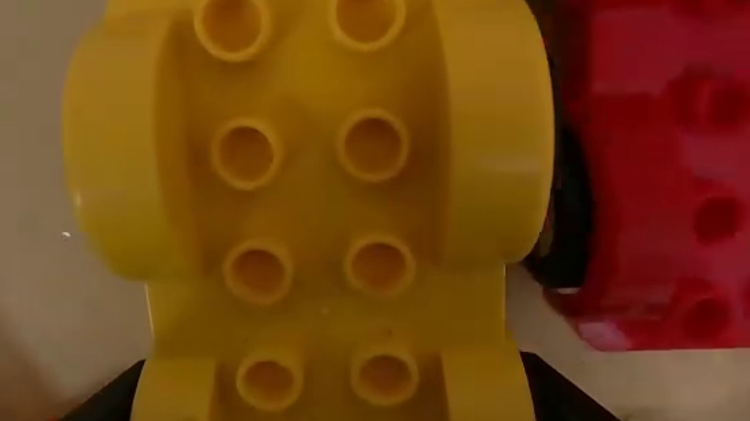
Operator: For alignment with the yellow block at pixel (309, 140), how much vertical motion in the tool frame does the gripper need?
Options: 49 mm up | 49 mm down
Robot: 49 mm up
Operator: How far across, left or right, is the yellow block at pixel (309, 140) from the jaws?
Robot: 4 mm to the left
